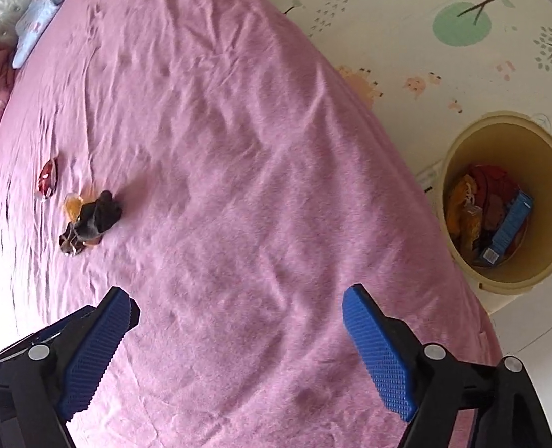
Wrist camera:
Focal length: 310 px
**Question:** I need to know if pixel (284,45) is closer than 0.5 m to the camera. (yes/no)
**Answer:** Yes.

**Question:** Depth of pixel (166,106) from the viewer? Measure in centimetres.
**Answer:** 38.3 cm from the camera.

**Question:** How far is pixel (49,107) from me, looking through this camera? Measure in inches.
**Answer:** About 25.1 in from the camera.

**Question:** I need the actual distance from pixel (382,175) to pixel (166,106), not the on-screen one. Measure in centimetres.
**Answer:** That's roughly 29.7 cm.

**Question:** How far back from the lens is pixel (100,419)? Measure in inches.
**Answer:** Around 16.1 in.

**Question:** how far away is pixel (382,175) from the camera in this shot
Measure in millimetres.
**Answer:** Estimated at 260 mm.

